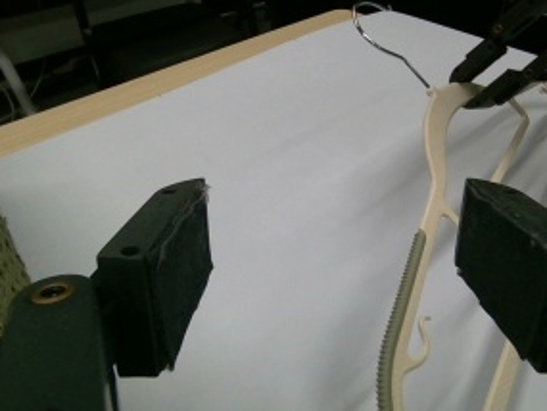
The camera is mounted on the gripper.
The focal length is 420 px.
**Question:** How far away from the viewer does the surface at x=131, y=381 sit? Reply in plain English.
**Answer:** The camera is separated from the surface at x=131, y=381 by 234 millimetres.

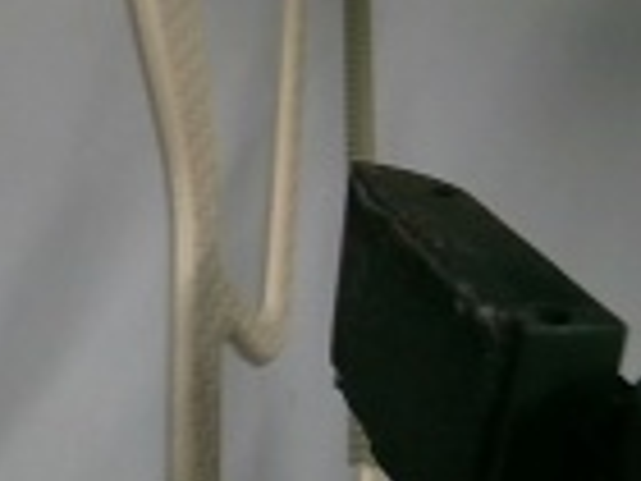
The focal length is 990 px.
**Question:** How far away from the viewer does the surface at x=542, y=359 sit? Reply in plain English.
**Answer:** The camera is separated from the surface at x=542, y=359 by 84 millimetres.

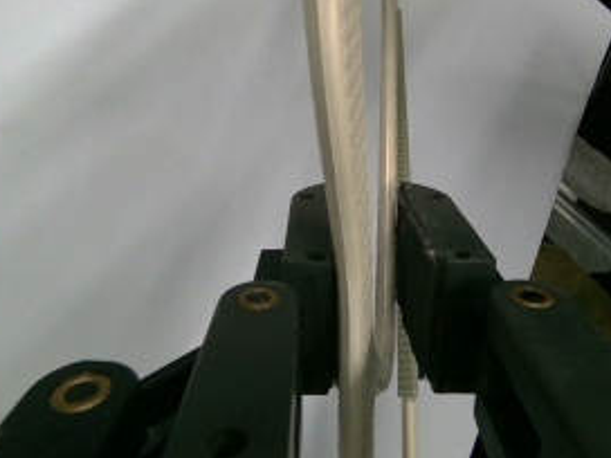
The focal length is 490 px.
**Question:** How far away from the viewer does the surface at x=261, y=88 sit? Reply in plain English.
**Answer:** The camera is separated from the surface at x=261, y=88 by 228 millimetres.

